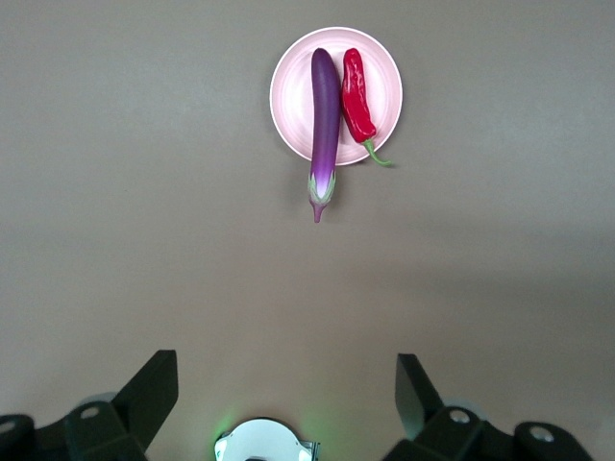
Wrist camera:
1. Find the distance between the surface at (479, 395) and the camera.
26.7in
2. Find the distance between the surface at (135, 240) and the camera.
25.4in
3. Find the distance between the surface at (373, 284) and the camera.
25.3in
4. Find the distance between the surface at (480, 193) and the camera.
23.7in
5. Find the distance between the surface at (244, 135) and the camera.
23.7in
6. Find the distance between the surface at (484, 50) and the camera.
22.0in
